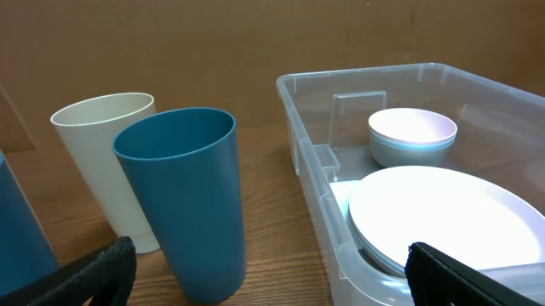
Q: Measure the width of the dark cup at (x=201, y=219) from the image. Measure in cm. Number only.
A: 7.3
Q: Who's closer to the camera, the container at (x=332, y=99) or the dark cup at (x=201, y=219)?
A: dark cup
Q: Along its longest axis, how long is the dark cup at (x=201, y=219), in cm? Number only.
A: 17.3
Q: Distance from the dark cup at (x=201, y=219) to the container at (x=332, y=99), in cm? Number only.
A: 32.8
